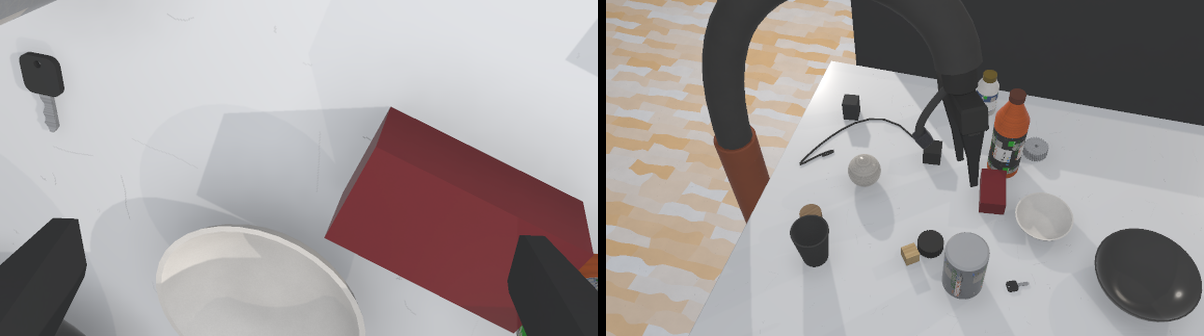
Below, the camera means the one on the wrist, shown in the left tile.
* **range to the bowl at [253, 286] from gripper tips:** 208 millimeters.
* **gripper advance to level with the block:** 93 millimeters.
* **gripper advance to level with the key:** 173 millimeters.
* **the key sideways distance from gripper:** Left 125 millimeters.
